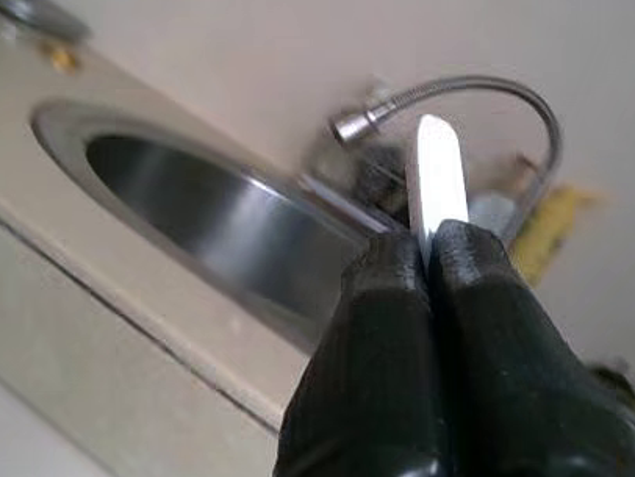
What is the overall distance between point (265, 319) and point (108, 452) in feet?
0.333

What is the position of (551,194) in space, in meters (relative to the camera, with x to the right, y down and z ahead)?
(0.293, -0.055, 0.770)

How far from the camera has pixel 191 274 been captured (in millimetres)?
362

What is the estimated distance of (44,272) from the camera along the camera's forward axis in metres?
0.317

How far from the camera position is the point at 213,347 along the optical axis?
0.299 metres

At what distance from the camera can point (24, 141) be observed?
0.418 metres

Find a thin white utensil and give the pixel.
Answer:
(437,175)

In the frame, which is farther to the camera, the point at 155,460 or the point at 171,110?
the point at 171,110

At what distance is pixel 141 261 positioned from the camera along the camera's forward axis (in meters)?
0.342

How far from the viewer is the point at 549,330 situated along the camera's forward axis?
0.068 meters

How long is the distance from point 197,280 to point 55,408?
3.67 inches

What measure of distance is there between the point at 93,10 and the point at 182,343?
81.9 centimetres

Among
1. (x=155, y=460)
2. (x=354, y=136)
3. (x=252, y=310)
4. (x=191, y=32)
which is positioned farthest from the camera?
(x=191, y=32)

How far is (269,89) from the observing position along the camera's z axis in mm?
888

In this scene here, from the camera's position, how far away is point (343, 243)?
75.3 centimetres

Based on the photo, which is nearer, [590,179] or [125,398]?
[125,398]

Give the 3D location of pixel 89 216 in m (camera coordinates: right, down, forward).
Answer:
(-0.125, -0.013, 0.361)

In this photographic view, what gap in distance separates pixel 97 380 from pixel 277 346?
88mm
